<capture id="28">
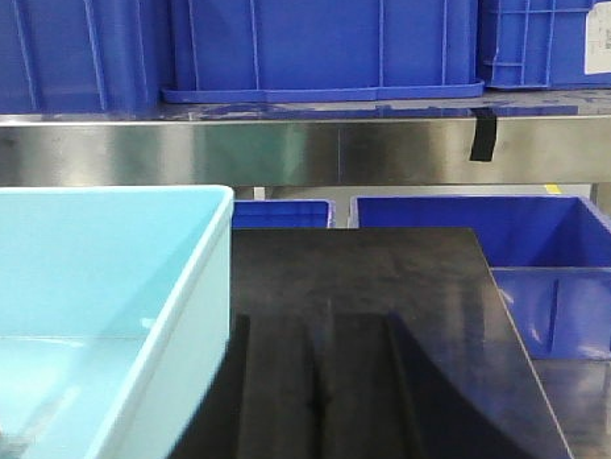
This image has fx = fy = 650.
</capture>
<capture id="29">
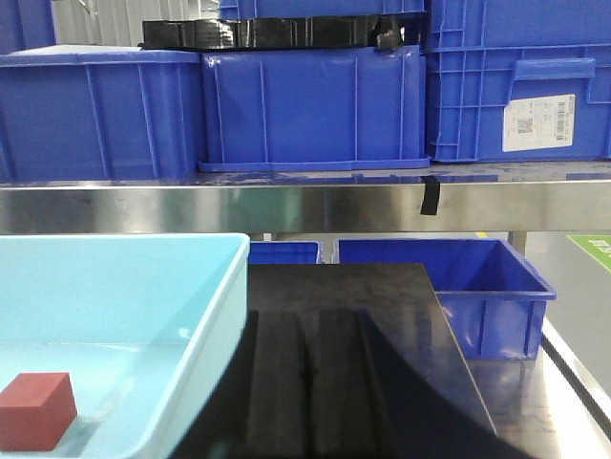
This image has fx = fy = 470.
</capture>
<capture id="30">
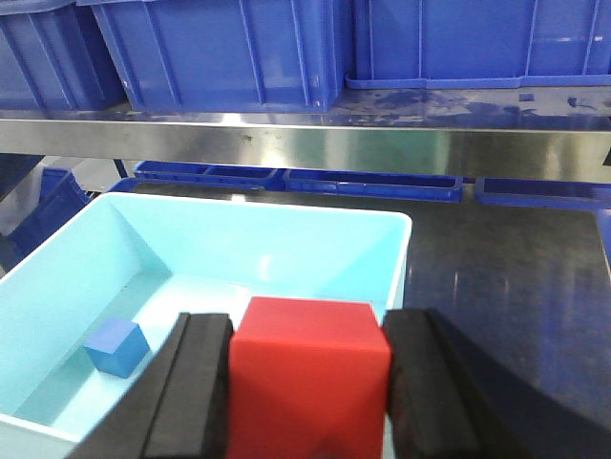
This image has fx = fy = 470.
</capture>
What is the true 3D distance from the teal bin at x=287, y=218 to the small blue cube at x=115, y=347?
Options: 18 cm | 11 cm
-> 18 cm
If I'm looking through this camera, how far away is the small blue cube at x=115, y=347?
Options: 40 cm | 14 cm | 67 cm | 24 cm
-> 40 cm
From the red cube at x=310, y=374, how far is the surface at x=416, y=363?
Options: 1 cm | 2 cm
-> 2 cm
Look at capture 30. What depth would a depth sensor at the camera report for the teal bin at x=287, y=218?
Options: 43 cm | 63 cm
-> 43 cm
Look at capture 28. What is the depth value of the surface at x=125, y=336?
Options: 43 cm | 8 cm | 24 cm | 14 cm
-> 43 cm
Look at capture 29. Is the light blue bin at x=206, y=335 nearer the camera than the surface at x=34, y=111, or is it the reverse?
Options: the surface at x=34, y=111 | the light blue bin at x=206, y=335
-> the light blue bin at x=206, y=335
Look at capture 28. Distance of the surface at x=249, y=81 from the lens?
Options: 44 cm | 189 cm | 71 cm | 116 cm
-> 71 cm
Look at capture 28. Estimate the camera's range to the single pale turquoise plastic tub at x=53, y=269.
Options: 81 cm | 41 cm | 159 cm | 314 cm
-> 41 cm
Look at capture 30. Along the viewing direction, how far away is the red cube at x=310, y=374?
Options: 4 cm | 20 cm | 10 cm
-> 10 cm
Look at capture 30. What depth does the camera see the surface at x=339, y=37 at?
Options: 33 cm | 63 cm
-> 63 cm
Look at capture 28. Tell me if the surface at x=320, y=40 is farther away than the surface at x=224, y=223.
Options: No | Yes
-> Yes
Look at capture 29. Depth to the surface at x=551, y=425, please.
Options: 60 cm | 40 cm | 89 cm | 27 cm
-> 89 cm
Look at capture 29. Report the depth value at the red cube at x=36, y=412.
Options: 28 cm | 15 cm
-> 28 cm
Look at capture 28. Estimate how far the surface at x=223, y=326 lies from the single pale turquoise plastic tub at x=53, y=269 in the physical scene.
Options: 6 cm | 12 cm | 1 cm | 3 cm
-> 12 cm
